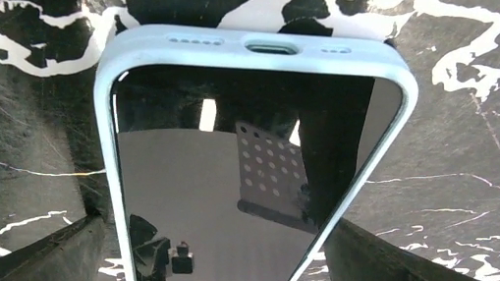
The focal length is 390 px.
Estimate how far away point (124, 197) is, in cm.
11.8
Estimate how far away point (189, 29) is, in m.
0.083
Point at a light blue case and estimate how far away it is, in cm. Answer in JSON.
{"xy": [141, 45], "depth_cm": 7.9}
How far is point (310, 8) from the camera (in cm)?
8.3
